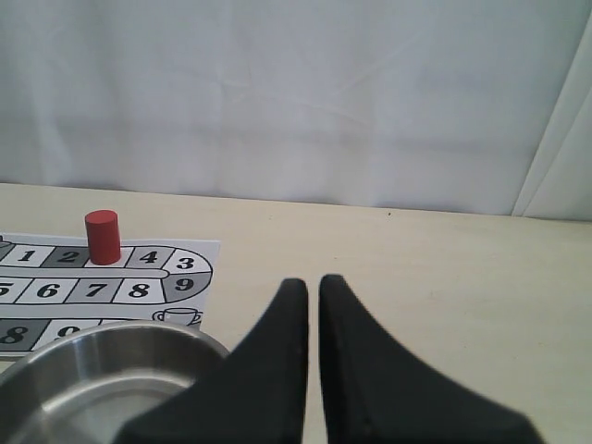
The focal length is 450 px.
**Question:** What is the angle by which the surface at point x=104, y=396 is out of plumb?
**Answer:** 89 deg

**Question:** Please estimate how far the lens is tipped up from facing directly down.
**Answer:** 63 deg

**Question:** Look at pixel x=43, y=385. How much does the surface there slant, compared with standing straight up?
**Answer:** 20 deg

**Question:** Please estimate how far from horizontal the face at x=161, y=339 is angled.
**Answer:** 74 deg

